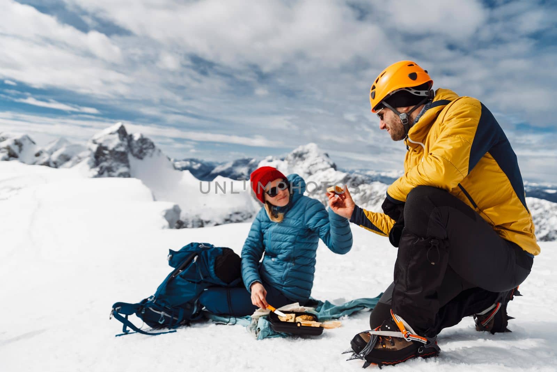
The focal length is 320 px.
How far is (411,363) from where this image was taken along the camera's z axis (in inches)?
72.4

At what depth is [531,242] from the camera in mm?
1998

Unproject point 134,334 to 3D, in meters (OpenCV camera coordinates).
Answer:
(-1.25, 1.29, 2.83)

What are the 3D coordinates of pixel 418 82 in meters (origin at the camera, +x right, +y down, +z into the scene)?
(0.93, -0.69, 2.15)

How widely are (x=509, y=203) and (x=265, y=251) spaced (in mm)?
2055

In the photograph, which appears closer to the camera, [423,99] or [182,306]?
[423,99]

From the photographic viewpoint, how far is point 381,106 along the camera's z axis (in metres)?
2.31

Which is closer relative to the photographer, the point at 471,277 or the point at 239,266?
the point at 471,277

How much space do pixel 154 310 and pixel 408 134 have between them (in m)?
2.58

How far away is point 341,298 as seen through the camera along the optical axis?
12.2 ft

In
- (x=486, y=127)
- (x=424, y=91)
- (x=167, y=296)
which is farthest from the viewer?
(x=167, y=296)

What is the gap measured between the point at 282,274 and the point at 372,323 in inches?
38.9

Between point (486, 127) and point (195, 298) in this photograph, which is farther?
point (195, 298)

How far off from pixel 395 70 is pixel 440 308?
1597 millimetres

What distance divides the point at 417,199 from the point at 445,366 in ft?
3.04

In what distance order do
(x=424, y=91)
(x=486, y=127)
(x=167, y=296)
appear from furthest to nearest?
1. (x=167, y=296)
2. (x=424, y=91)
3. (x=486, y=127)

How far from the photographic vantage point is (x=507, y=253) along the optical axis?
1.90 m

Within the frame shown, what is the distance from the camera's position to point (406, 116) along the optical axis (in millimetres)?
2199

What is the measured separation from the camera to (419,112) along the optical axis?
217cm

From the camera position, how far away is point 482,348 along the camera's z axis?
2.01 m

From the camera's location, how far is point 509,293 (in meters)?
2.35

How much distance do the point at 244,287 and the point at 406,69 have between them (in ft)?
7.88

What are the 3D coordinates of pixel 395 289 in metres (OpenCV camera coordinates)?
(0.70, 0.62, 1.94)
